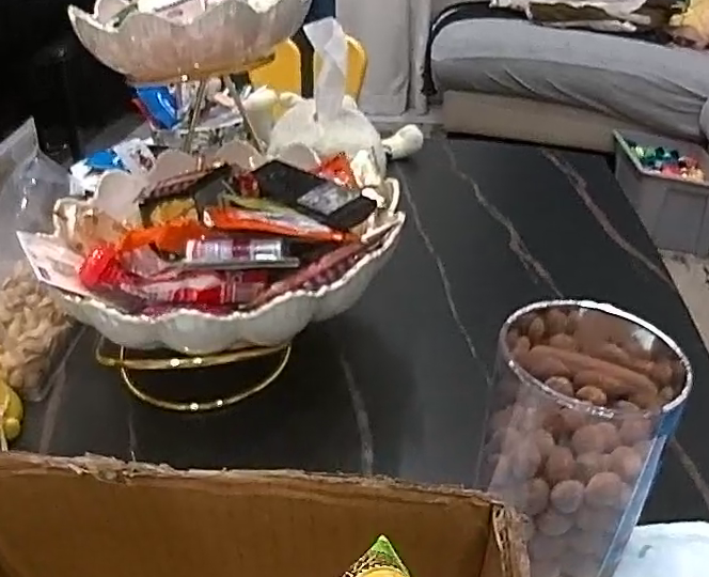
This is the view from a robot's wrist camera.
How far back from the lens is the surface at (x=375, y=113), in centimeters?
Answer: The z-distance from the camera to the surface at (x=375, y=113) is 248.5 centimeters.
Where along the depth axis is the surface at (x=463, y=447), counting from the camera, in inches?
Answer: From the viewpoint of this photo, the surface at (x=463, y=447) is 17.3 inches away.
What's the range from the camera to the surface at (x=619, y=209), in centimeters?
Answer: The distance from the camera to the surface at (x=619, y=209) is 79.3 centimeters.
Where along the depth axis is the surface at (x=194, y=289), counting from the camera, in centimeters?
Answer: The surface at (x=194, y=289) has a depth from the camera of 43.4 centimeters.
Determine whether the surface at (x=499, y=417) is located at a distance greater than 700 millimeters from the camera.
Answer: No
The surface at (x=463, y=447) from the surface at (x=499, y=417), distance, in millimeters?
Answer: Measured point to point, the surface at (x=463, y=447) and the surface at (x=499, y=417) are 131 millimeters apart.
